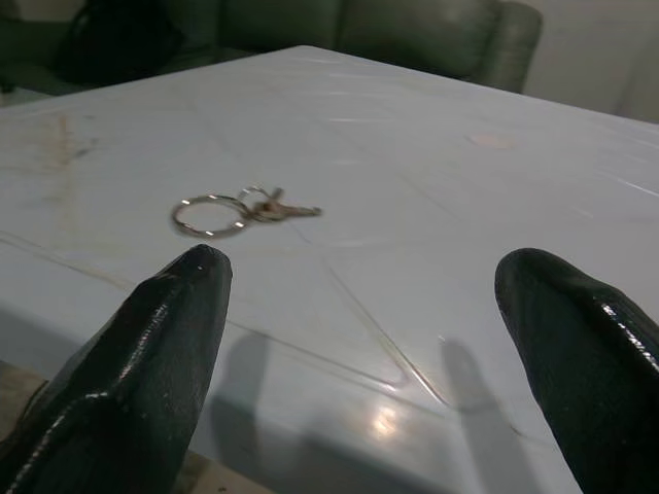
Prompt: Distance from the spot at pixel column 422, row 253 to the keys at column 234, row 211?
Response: 11.3 cm

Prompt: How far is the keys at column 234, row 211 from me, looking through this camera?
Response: 25.0 cm

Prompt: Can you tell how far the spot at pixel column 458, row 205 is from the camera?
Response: 30.2 cm

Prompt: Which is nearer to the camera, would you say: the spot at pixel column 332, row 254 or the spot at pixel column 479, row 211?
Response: The spot at pixel column 332, row 254

